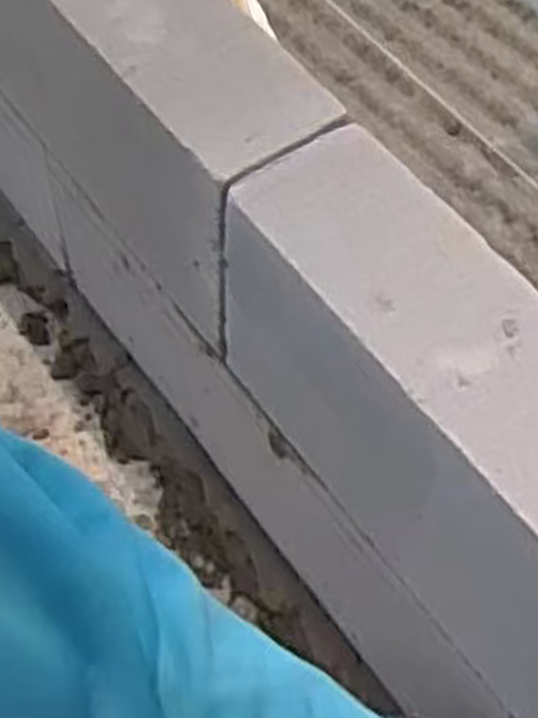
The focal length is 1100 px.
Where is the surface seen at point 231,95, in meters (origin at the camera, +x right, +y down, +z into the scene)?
(-0.023, -0.159, 0.655)

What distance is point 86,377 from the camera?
102.5 centimetres

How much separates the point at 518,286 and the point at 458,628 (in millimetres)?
243

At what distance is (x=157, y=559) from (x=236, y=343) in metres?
0.317

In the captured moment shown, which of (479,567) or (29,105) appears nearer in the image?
(479,567)

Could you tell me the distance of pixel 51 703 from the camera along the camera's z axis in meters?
0.360

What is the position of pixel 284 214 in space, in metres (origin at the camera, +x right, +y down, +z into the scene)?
(0.009, -0.081, 0.612)

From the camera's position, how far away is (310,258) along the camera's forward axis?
23.57 inches

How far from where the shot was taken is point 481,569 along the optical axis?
2.287 feet

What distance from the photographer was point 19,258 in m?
1.069

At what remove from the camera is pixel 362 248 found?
23.63 inches

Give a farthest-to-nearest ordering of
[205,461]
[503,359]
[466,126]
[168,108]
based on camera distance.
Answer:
[466,126], [205,461], [168,108], [503,359]

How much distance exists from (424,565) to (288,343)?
167mm

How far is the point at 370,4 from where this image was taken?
1.900m

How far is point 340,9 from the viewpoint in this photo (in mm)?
1885

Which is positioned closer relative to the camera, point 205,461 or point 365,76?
point 205,461

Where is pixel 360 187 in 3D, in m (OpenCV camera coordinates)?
(0.052, -0.097, 0.618)

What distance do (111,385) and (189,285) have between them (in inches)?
10.59

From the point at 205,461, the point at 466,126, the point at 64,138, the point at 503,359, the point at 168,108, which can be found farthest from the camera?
the point at 466,126

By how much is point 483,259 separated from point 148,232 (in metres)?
0.271

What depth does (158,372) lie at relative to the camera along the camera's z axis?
961 millimetres

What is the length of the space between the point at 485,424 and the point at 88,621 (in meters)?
0.255
